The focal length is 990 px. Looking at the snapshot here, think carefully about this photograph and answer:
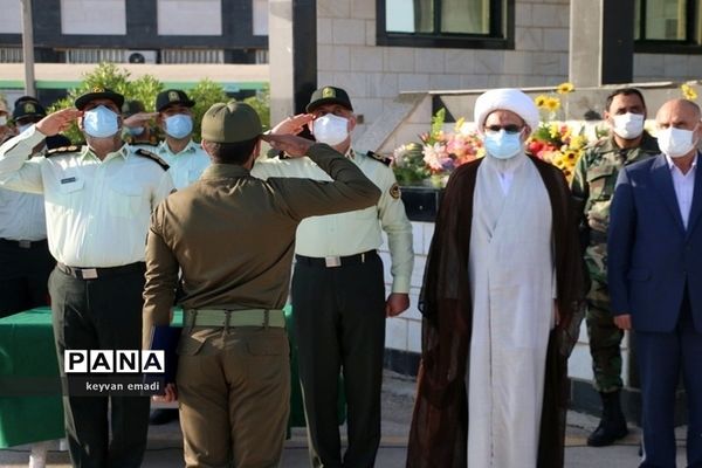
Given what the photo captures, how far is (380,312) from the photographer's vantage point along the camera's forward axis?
4.56m

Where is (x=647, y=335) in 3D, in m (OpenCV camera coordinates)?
(1.35, 0.46, 4.51)

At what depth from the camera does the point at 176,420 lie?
587 cm

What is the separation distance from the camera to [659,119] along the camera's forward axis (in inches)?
179

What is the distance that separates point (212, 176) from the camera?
347 centimetres

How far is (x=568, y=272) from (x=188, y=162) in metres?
2.87

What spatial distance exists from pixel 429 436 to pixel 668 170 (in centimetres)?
162

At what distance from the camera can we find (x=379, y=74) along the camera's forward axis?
1052 cm

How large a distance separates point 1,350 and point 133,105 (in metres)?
2.46

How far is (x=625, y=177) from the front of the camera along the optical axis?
460 cm

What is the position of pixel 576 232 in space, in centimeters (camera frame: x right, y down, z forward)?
(97, -1, 427)

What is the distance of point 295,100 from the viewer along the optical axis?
825cm

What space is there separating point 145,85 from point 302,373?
41.4ft

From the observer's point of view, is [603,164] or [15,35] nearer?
[603,164]

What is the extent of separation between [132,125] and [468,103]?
183 inches

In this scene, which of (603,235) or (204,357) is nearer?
(204,357)

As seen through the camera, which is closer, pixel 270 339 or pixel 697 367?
pixel 270 339

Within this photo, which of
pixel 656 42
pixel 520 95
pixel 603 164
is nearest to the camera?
pixel 520 95

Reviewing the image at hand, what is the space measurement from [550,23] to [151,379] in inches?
354

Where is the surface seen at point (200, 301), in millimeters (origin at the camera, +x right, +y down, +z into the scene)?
(-524, 234, 3445)

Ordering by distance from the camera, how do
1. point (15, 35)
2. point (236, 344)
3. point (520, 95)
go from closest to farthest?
point (236, 344), point (520, 95), point (15, 35)

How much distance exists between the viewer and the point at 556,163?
234 inches

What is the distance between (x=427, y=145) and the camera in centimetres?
671
